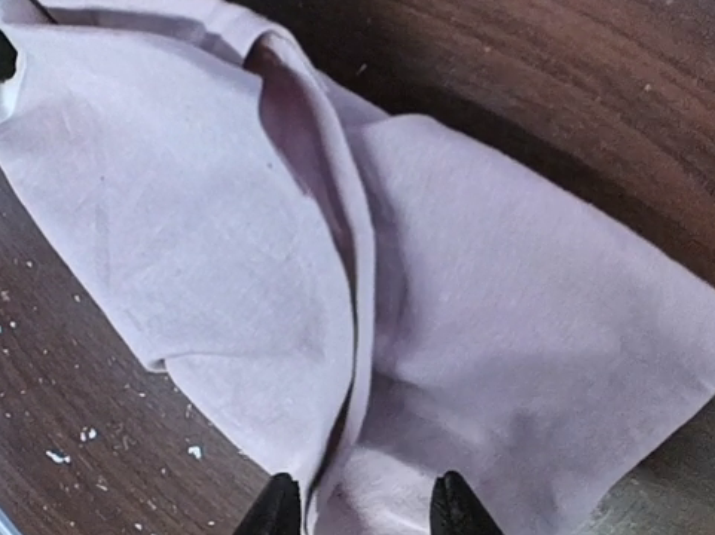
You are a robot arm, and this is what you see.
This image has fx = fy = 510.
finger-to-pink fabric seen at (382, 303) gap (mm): 40
